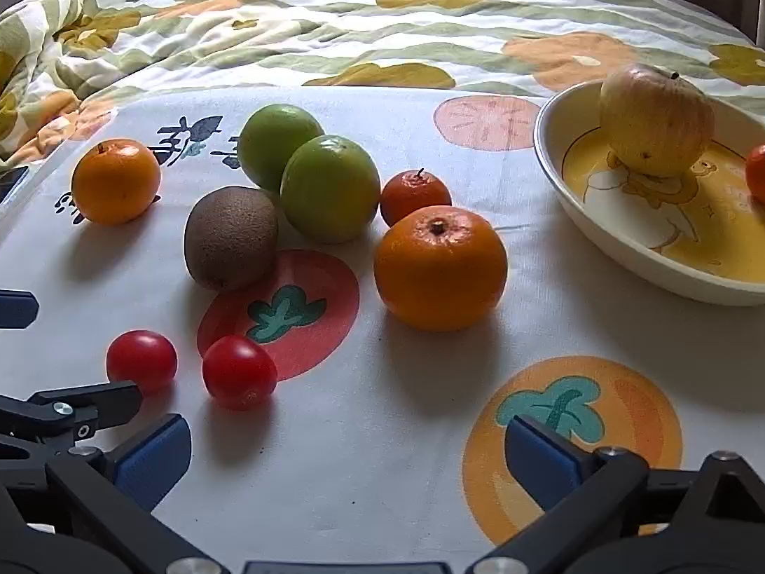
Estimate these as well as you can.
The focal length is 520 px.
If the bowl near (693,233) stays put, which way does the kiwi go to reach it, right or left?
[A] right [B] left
[A]
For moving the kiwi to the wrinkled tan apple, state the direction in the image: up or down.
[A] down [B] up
[B]
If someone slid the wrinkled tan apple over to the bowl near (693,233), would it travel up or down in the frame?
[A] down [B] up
[A]
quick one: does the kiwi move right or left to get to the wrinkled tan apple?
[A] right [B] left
[A]
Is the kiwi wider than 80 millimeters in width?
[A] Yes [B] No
[B]
